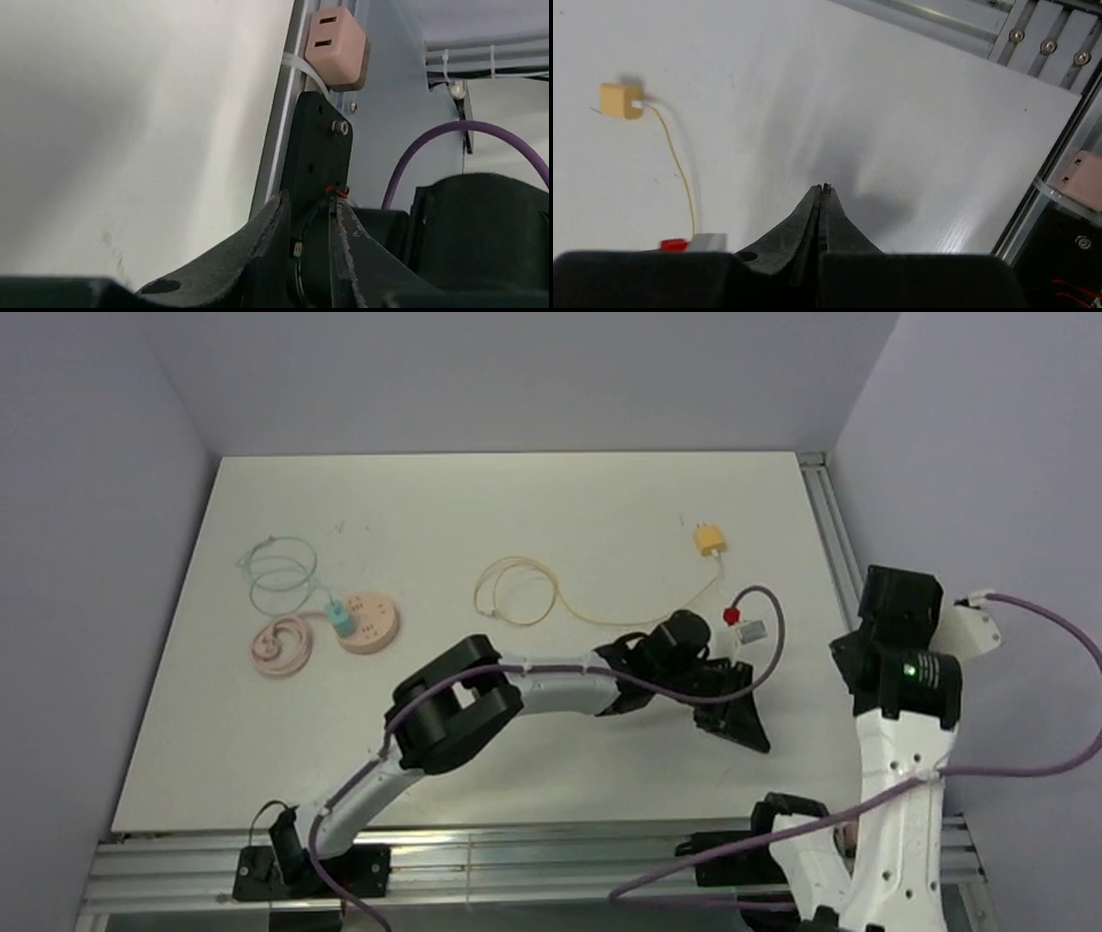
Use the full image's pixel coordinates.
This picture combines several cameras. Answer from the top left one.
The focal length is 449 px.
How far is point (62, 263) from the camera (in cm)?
15.0
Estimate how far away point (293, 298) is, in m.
0.253
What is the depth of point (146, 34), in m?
0.181
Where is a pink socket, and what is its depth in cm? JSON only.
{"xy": [337, 45], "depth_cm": 28.0}
